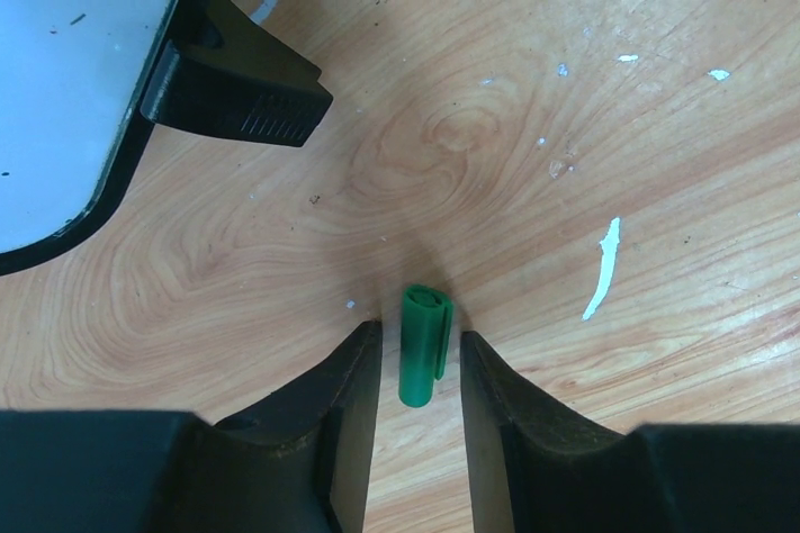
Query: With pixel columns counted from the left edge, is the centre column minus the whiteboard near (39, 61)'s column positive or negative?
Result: Positive.
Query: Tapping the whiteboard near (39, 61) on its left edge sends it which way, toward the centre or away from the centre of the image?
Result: Toward the centre.
